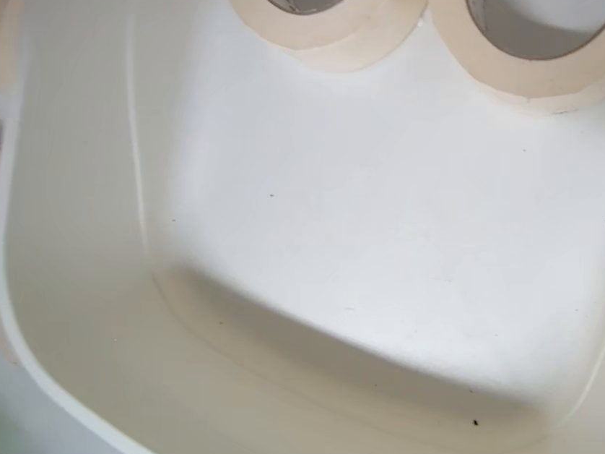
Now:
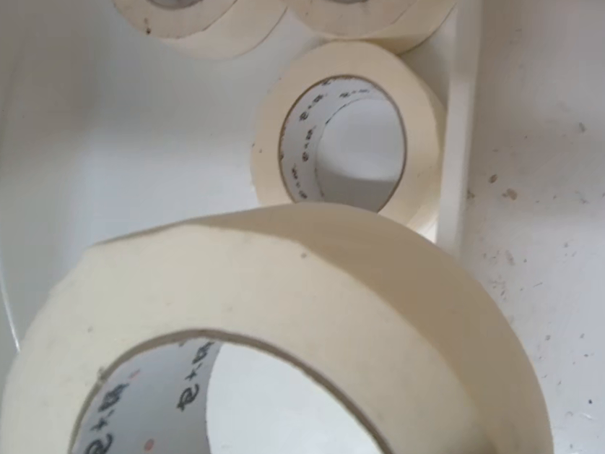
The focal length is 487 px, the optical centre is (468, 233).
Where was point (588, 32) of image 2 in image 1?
out of view
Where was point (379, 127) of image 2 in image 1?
out of view
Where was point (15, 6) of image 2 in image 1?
out of view
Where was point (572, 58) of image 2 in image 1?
out of view
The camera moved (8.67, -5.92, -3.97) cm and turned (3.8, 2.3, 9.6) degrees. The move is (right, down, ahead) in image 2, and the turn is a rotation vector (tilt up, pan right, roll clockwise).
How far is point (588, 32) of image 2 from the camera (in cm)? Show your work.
In image 1: out of view, so can't triangulate
Estimated depth ≈ 28.7 cm
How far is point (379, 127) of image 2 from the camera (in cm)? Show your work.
In image 1: out of view, so can't triangulate
Estimated depth ≈ 31.2 cm
